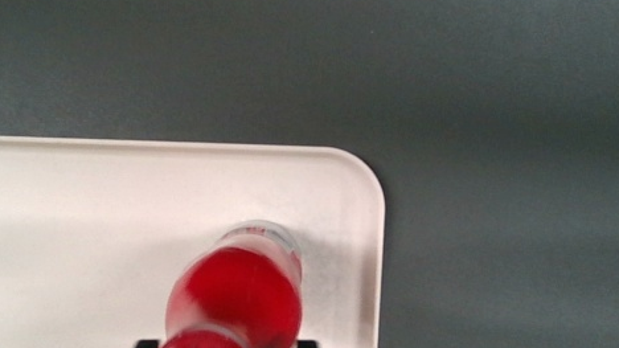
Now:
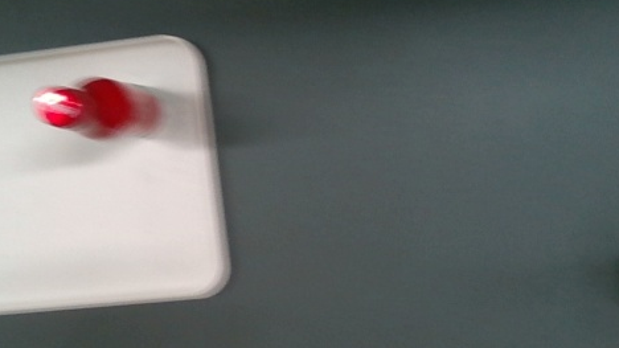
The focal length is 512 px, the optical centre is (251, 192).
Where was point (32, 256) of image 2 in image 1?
out of view
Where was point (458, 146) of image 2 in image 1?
out of view
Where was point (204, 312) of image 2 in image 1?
out of view
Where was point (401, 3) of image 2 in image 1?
out of view
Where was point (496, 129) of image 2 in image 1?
out of view
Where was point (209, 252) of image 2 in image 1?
out of view
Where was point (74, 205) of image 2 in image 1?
out of view
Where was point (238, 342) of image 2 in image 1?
out of view
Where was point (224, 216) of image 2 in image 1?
out of view
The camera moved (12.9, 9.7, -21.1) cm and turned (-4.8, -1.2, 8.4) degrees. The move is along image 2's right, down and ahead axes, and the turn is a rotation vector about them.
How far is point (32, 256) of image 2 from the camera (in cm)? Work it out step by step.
In image 1: out of view, so can't triangulate
Estimated depth ≈ 53.2 cm
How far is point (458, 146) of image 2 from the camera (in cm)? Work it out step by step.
In image 1: out of view, so can't triangulate
Estimated depth ≈ 50.0 cm
